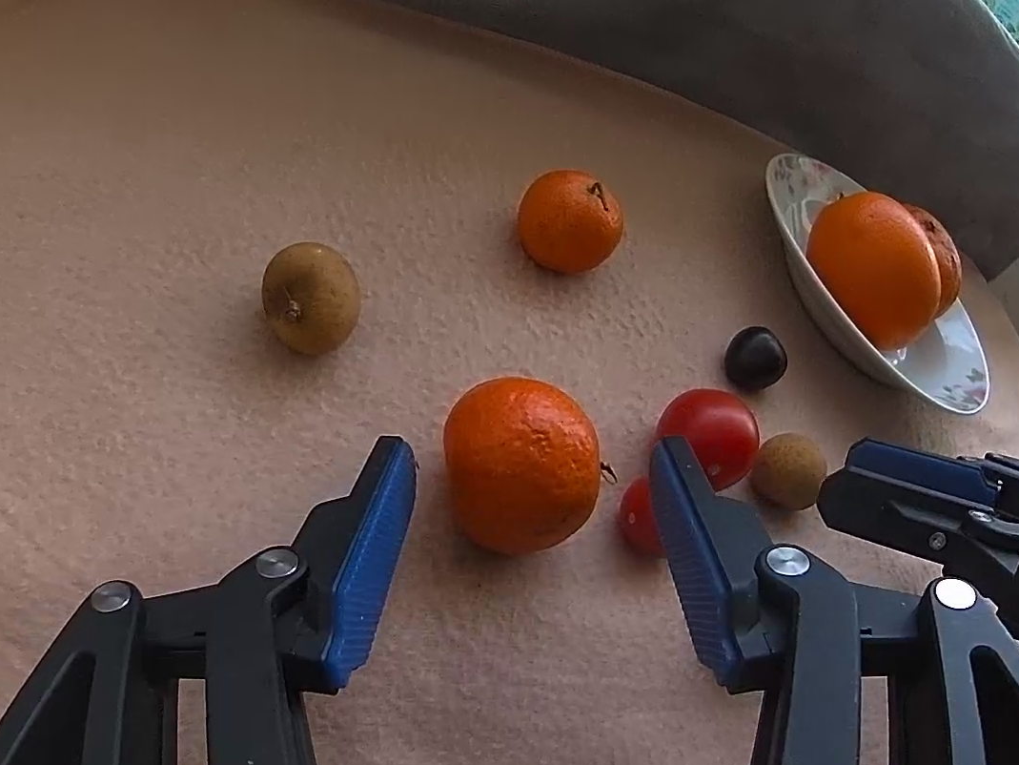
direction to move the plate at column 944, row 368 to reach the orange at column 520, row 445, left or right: left
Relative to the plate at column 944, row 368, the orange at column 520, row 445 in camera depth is closer.
